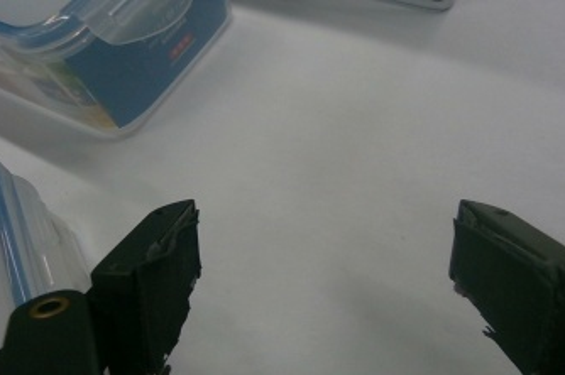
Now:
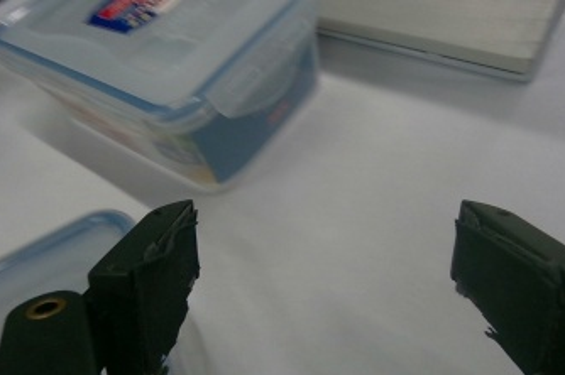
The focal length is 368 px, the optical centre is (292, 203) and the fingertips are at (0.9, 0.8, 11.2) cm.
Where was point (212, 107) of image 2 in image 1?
[88, 29]
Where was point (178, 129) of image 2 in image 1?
[48, 55]
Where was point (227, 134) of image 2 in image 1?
[119, 68]
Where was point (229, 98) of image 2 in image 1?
[110, 21]
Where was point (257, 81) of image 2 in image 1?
[146, 3]
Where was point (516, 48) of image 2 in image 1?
out of view
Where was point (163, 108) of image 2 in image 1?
[25, 31]
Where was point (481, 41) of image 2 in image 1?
out of view
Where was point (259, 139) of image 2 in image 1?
[162, 76]
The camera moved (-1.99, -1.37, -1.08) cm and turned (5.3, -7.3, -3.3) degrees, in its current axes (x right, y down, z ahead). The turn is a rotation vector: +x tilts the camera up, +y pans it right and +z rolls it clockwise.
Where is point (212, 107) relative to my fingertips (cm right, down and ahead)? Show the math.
Match in image 1: (88, 29)
Lens distortion: small
Without the rotation = (88, 29) rotated by (-5.3, 7.3, 3.3) degrees = (160, 68)
Parallax in x = 160 - 212 = -52 px
Pixels from centre = 160 - 292 = -132 px
Depth = (focal length * move right - pixels from centre * move ahead) / parallax = (368 * (-1.99) - (-132) * (-1.08)) / (-52) = (-732.32 - 142.56) / (-52) = -874.88 / (-52) = 16.8 cm
Right of the camera = (x - centre x) * depth / focal length = (212 - 292) * 16.8 / 368 = -3.7 cm
Down from the camera = (y - centre y) * depth / focal length = (107 - 203) * 16.8 / 368 = -4.4 cm
From the fingertips = (right, down, depth) - fingertips = (-3.7, -4.4, 16.8) - (0.9, 0.8, 11.2) = (-4.6, -5.2, 5.6) cm
Between the fingers? no
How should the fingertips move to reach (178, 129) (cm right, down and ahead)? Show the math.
Match in image 1: (48, 55)
Lens distortion: small
Without the rotation = (48, 55) rotated by (-5.3, 7.3, 3.3) degrees = (124, 91)
Parallax in x = 124 - 178 = -54 px
Pixels from centre = 124 - 292 = -168 px
Depth = (focal length * move right - pixels from centre * move ahead) / parallax = (368 * (-1.99) - (-168) * (-1.08)) / (-54) = (-732.32 - 181.44) / (-54) = -913.76 / (-54) = 16.9 cm
Right of the camera = (x - centre x) * depth / focal length = (178 - 292) * 16.9 / 368 = -5.2 cm
Down from the camera = (y - centre y) * depth / focal length = (129 - 203) * 16.9 / 368 = -3.4 cm
From the fingertips = (right, down, depth) - fingertips = (-5.2, -3.4, 16.9) - (0.9, 0.8, 11.2) = (-6.1, -4.2, 5.7) cm
Between the fingers? no
